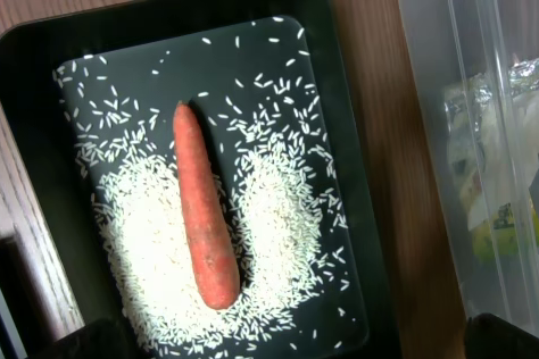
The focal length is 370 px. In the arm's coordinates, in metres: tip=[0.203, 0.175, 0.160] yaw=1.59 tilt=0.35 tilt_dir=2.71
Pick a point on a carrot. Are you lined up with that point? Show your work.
Carrot: at (207, 234)
Spot straight below the gripper: (252, 219)
Gap right in the picture ≈ -0.029 m
Gap up in the picture ≈ -0.006 m
Picture right, in the arm's axes = (cos(yaw), sin(yaw)) = (cos(1.59), sin(1.59)) = (-0.019, 1.000)
Picture up, in the arm's axes = (-sin(yaw), cos(yaw)) = (-1.000, -0.019)
Move = gap right * picture right + gap up * picture up = -0.029 * (-0.019, 1.000) + (-0.006) * (-1.000, -0.019) = (0.007, -0.029) m
Target = tip + move = (0.203, 0.175) + (0.007, -0.029) = (0.210, 0.146) m
Distance to move = sqrt(0.007^2 + (-0.029)^2) = 0.030 m
Lined up (within 0.02 m)? 0.030 >= 0.02, so no
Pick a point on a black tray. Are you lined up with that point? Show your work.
Black tray: at (51, 41)
Spot straight below the gripper: (252, 219)
Gap right in the picture ≈ -0.116 m
Gap up in the picture ≈ 0.109 m
Picture right, in the arm's axes = (cos(yaw), sin(yaw)) = (cos(1.59), sin(1.59)) = (-0.019, 1.000)
Picture up, in the arm's axes = (-sin(yaw), cos(yaw)) = (-1.000, -0.019)
Move = gap right * picture right + gap up * picture up = -0.116 * (-0.019, 1.000) + 0.109 * (-1.000, -0.019) = (-0.107, -0.118) m
Target = tip + move = (0.203, 0.175) + (-0.107, -0.118) = (0.096, 0.057) m
Distance to move = sqrt((-0.107)^2 + (-0.118)^2) = 0.159 m
Lined up (within 0.02 m)? 0.159 >= 0.02, so no
